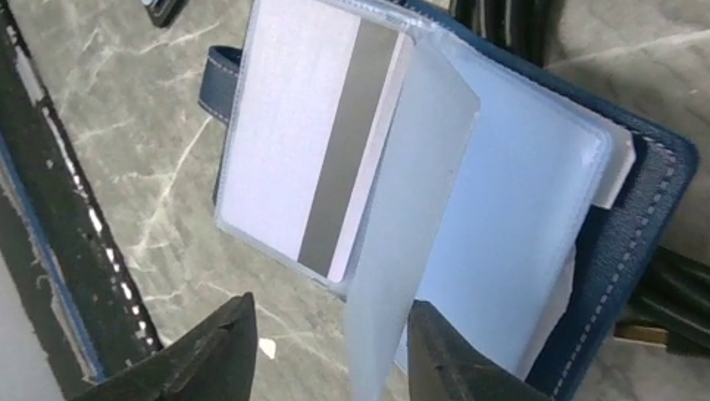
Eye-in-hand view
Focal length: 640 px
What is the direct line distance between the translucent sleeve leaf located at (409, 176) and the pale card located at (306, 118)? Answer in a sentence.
A string stretched from the translucent sleeve leaf located at (409, 176) to the pale card located at (306, 118) would measure 59 mm.
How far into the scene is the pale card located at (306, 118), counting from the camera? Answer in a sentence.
The z-distance from the camera to the pale card located at (306, 118) is 207 mm.
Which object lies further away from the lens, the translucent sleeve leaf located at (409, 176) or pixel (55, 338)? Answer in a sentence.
Between the translucent sleeve leaf located at (409, 176) and pixel (55, 338), the greater distance from the camera belongs to pixel (55, 338).
